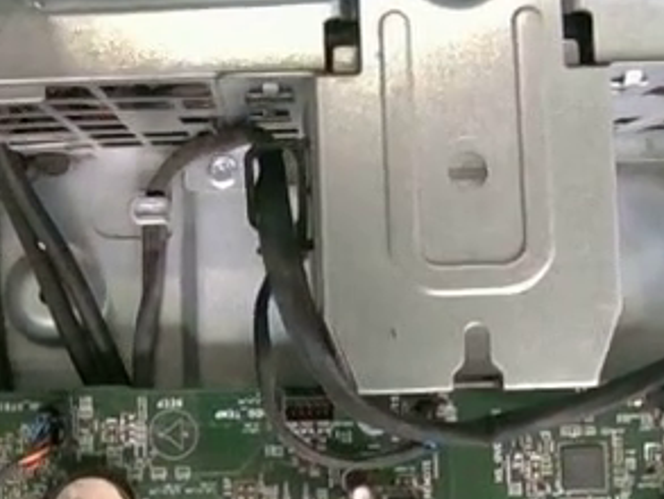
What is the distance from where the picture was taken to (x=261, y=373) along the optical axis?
231 mm

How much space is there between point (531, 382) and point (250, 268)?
108 millimetres

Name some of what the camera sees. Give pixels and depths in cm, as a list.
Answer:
- silver drive cage [427, 3]: 14.9 cm

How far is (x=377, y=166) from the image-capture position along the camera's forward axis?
14.8cm

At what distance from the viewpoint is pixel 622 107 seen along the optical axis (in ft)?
0.658

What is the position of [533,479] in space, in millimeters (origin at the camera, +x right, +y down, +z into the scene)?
(50, 57, 232)

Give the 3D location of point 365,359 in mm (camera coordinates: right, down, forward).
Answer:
(5, 18, 147)

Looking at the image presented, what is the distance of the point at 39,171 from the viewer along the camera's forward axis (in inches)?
9.37

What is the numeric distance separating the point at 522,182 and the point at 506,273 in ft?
0.049

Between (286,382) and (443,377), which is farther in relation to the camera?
(286,382)

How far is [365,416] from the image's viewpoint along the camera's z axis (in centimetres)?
17.5

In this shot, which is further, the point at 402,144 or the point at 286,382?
the point at 286,382

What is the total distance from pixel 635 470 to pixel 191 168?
0.447 ft

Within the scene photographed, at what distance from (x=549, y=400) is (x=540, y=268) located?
89 millimetres

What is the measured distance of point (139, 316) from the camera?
0.780 feet

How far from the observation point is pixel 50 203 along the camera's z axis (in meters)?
0.241

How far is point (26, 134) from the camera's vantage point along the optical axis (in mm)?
205
